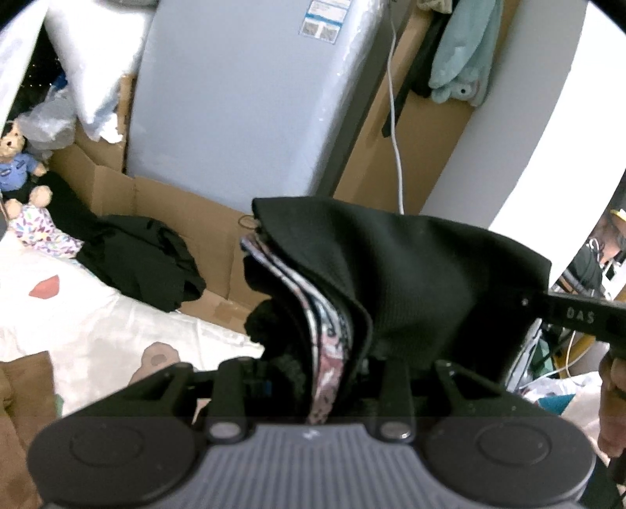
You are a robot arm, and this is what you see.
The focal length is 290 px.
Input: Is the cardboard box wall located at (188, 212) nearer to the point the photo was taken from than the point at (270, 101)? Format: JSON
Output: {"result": false}
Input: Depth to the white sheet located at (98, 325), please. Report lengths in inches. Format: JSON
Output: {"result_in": 17.9}
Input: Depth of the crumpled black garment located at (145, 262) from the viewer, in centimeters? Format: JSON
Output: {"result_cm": 52.7}
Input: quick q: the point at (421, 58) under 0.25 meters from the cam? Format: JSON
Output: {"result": false}
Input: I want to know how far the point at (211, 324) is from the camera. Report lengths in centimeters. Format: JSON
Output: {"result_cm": 57.8}
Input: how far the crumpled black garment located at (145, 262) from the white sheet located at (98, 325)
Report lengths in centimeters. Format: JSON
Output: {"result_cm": 16.9}
